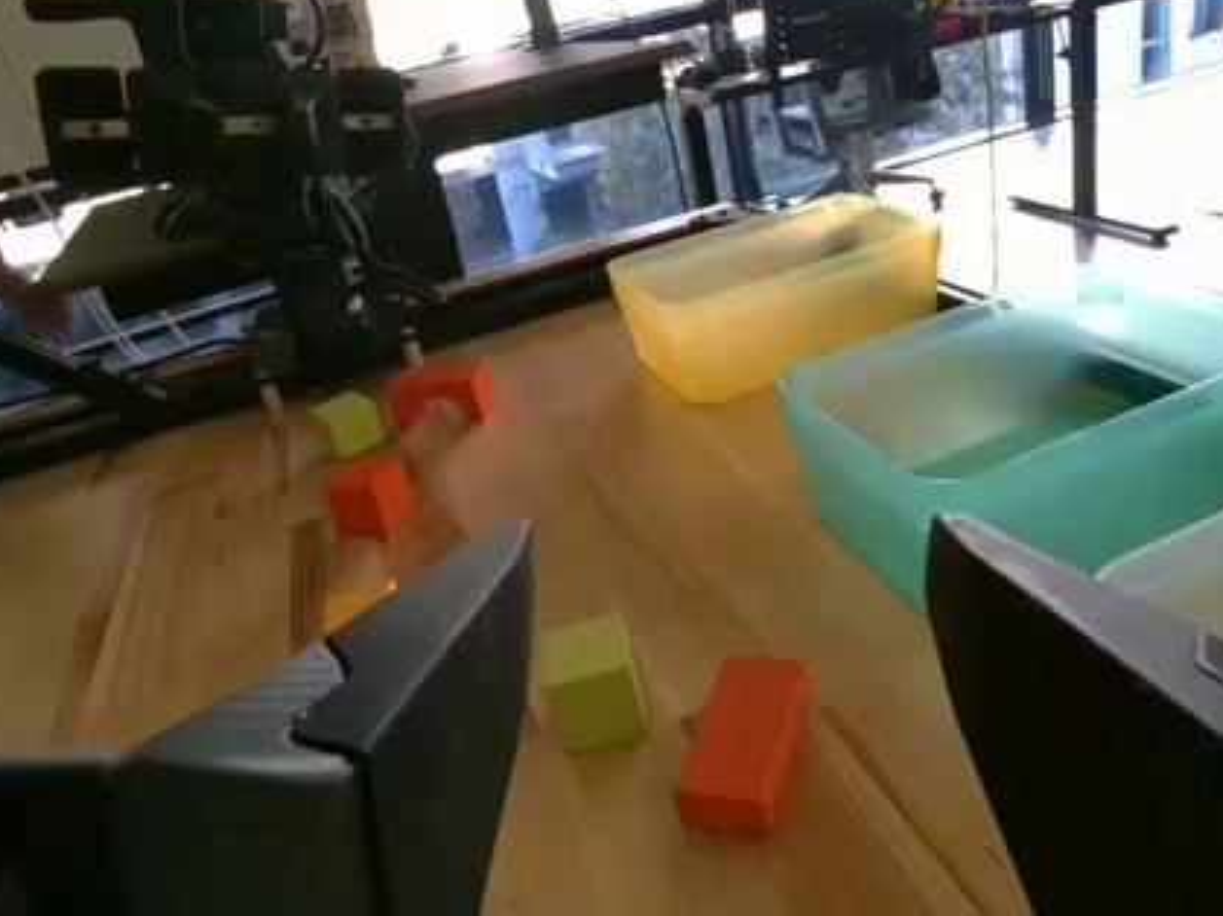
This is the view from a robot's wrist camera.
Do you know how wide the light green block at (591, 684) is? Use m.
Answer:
0.030 metres
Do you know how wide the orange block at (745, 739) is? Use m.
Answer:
0.031 metres
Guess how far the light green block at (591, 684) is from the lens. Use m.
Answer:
0.317 metres
